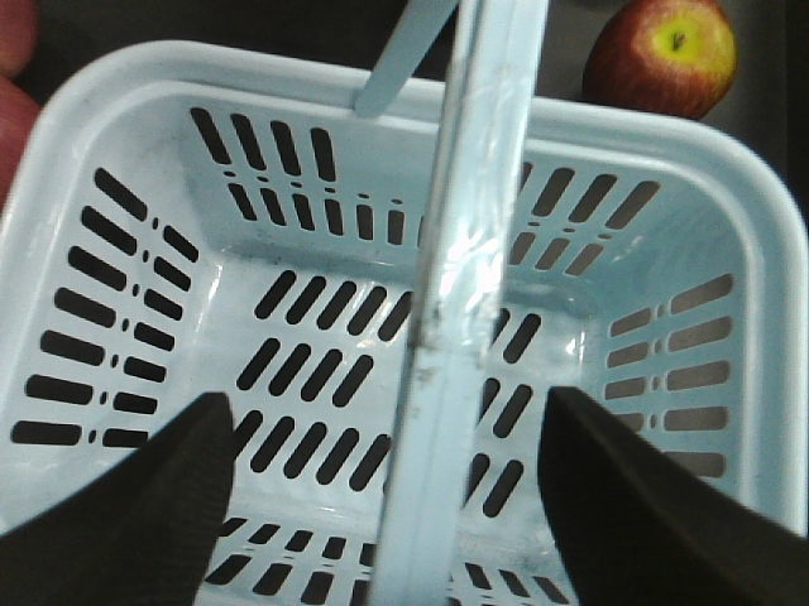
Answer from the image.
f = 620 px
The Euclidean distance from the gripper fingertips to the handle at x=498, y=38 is 0.076 m.
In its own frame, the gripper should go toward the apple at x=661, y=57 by 0.144 m right and 0.057 m up.
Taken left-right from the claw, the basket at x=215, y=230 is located 0.089 m left.
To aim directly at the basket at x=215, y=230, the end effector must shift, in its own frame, down.
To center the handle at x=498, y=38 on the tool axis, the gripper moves 0.019 m right and 0.070 m up.
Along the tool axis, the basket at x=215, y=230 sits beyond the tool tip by 0.217 m.
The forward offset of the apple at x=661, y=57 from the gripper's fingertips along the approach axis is 0.242 m.
